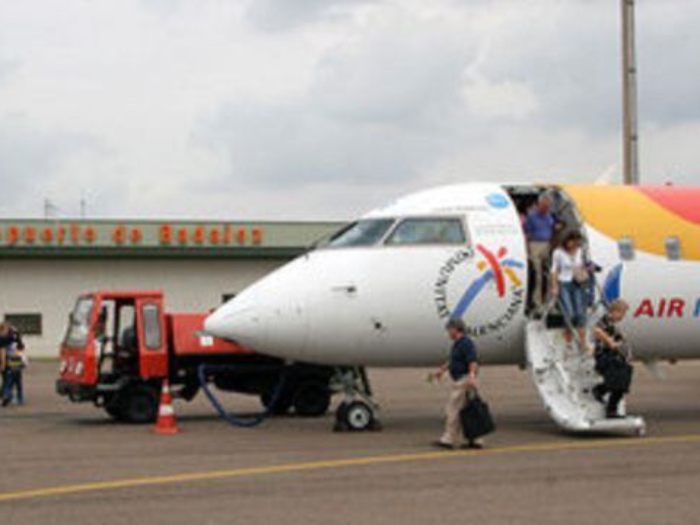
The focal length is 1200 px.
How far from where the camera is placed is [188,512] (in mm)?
10278

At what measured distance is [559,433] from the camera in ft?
53.9

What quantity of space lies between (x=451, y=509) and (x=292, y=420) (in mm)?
8898

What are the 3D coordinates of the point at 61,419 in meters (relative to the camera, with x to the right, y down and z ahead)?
(-4.77, 2.60, 19.76)

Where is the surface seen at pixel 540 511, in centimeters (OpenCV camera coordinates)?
(163, 213, 1032)

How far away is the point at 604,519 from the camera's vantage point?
9.92 meters

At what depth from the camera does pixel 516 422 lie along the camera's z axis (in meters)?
18.4

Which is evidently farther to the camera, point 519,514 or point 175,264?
point 175,264

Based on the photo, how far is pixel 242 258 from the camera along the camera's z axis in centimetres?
5341

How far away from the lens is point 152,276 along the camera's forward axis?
5199cm

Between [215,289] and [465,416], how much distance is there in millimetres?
38959

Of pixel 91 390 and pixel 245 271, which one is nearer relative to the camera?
pixel 91 390

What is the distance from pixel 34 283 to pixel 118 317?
32.3 metres

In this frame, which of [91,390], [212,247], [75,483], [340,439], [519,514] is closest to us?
[519,514]

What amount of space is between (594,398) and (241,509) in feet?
23.6

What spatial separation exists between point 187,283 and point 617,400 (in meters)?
38.1

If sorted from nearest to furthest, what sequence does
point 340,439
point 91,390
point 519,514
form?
point 519,514 → point 340,439 → point 91,390

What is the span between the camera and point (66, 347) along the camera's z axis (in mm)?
19875

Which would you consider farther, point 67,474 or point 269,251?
point 269,251

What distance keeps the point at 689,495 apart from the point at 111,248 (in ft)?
137

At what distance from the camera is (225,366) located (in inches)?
728

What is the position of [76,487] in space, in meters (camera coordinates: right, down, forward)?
(-2.68, 2.21, 11.69)

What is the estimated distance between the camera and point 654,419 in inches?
736
